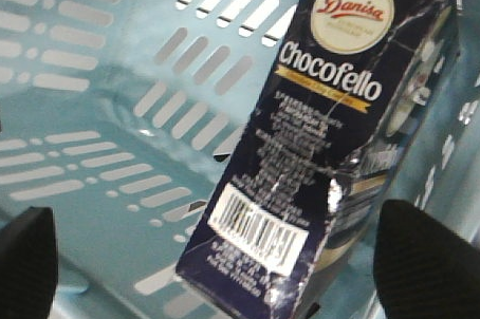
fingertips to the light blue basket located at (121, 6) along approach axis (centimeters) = 27.0
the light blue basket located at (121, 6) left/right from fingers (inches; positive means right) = -2.4
